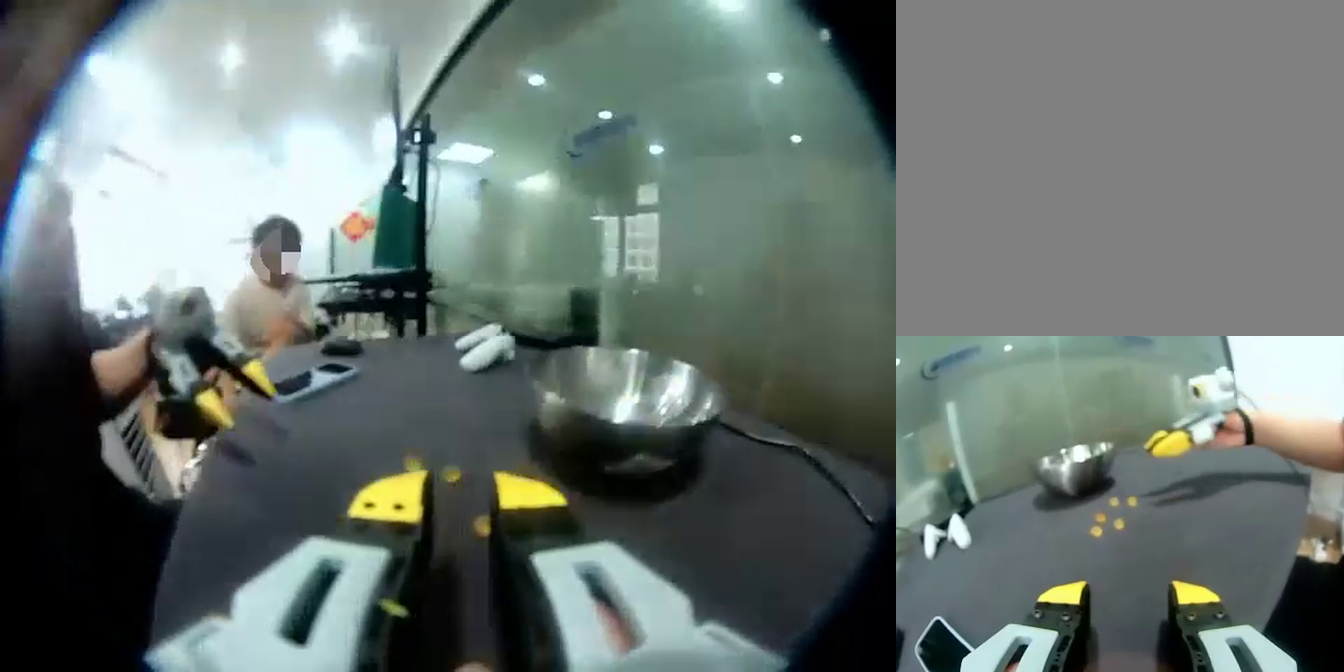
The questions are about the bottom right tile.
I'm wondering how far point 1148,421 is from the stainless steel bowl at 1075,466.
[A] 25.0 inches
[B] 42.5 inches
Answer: [A] 25.0 inches
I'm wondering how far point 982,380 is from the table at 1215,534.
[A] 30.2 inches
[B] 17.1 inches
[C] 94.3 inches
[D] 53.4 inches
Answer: [A] 30.2 inches
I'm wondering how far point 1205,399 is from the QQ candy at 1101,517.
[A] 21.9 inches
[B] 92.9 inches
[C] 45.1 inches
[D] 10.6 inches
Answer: [D] 10.6 inches
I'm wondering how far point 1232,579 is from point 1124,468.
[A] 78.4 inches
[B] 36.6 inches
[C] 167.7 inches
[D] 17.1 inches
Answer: [D] 17.1 inches
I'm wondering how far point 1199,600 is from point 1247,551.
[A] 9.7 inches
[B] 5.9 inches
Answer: [B] 5.9 inches
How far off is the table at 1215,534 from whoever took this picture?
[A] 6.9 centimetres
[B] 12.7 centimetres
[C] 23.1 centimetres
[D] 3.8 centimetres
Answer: [C] 23.1 centimetres
